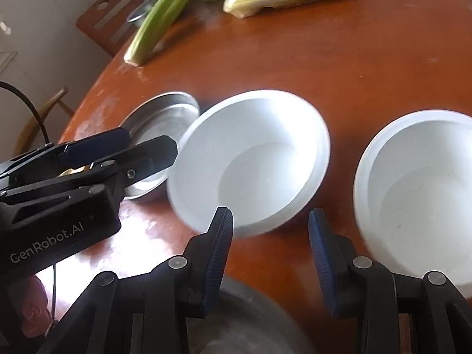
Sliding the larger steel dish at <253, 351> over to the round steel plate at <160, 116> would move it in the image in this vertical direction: up.
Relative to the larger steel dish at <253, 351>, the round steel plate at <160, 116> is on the left in the image.
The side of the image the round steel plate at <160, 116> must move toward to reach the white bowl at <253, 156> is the right.
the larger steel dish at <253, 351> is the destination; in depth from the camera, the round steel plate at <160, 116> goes closer
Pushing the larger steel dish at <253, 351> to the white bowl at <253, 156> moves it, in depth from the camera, farther
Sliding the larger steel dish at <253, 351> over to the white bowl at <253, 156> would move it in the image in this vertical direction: up.
